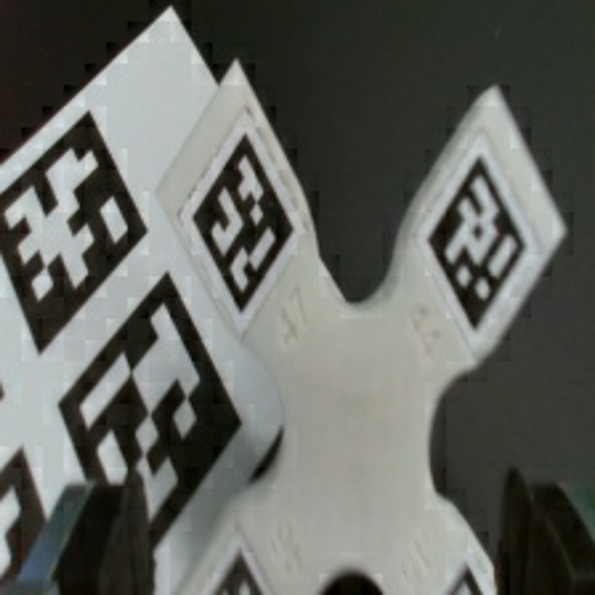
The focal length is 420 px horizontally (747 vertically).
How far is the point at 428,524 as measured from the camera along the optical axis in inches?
4.69

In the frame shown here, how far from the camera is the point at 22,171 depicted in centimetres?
18.2

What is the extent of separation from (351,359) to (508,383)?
0.084m

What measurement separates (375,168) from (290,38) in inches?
2.32

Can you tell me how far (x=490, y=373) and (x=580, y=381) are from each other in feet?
0.120

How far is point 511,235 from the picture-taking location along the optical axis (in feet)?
0.385

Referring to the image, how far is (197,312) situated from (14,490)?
0.235 feet

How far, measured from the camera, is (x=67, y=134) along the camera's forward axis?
188 mm

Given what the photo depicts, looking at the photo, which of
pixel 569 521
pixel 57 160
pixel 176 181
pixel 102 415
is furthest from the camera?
pixel 57 160

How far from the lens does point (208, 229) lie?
114 mm

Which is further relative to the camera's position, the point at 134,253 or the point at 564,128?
the point at 564,128

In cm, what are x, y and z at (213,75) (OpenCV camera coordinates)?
(-4.2, -5.8, 20.1)

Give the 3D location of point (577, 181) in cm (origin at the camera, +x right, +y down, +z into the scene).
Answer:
(12.7, -2.9, 19.4)

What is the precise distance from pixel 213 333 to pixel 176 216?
56 mm

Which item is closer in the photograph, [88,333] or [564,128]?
[88,333]

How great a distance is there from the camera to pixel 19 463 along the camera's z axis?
14.9 centimetres

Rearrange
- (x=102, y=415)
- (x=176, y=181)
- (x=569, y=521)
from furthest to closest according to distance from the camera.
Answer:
(x=102, y=415) → (x=176, y=181) → (x=569, y=521)

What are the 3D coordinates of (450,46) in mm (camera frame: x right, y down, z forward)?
(75, -70, 213)

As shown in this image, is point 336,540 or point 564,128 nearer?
point 336,540

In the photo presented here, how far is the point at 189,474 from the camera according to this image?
0.495 feet

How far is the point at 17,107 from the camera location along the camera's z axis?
0.629 feet

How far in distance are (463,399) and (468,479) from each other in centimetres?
1.7

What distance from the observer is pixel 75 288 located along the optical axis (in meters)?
0.169
